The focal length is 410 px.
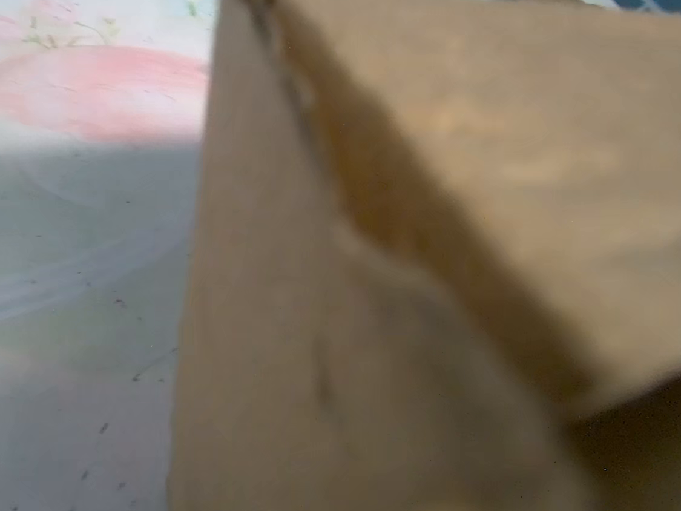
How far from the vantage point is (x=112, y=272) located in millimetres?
174

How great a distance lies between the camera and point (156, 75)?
9.74 inches

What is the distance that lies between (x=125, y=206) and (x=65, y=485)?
0.125 metres

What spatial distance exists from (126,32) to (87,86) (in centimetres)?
5.7

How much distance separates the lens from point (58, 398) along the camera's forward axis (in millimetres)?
138

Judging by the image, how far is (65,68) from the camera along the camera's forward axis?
0.716ft

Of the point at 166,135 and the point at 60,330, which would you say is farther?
the point at 166,135

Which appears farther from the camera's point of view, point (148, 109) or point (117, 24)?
point (117, 24)

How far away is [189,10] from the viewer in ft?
0.964

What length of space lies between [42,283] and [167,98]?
13.6 cm

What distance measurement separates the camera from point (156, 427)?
5.97 inches

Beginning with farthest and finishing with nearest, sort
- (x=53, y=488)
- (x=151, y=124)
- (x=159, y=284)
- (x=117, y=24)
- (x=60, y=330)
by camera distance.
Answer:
1. (x=117, y=24)
2. (x=151, y=124)
3. (x=159, y=284)
4. (x=60, y=330)
5. (x=53, y=488)

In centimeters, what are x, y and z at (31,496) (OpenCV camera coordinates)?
(-11.1, 8.2, 11.9)

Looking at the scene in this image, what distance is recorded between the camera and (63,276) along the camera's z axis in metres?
0.162

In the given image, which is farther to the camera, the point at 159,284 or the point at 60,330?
the point at 159,284

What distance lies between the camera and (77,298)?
0.526 feet

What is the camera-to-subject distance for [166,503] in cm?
14.0

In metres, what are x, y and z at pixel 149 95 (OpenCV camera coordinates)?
(-0.118, -0.092, 0.237)

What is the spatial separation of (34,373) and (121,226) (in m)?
0.078

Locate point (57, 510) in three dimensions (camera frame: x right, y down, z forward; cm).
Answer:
(-10.2, 8.7, 12.1)

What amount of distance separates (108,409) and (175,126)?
6.25 inches

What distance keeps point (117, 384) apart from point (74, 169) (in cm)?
11.1

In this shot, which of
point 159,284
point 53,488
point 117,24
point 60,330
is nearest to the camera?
point 53,488
